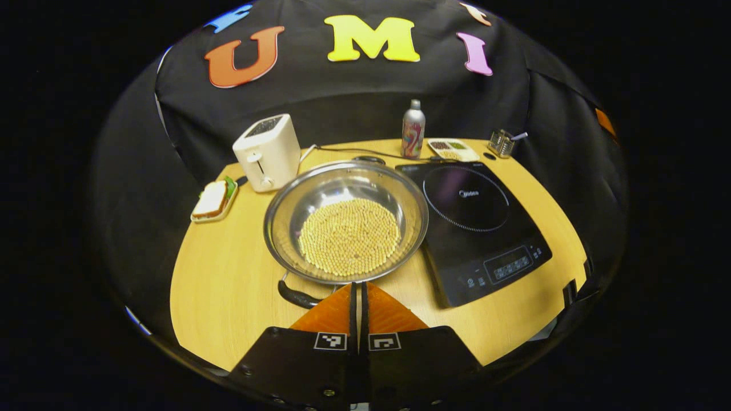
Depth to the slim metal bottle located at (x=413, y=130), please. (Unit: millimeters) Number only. 418
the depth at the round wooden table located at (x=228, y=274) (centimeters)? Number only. 25.6
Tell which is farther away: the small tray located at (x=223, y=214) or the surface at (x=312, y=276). small tray located at (x=223, y=214)
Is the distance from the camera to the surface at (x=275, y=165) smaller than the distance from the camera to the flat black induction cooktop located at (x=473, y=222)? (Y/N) N
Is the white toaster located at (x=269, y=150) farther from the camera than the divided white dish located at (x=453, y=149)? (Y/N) N
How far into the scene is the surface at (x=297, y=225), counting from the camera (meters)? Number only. 0.319
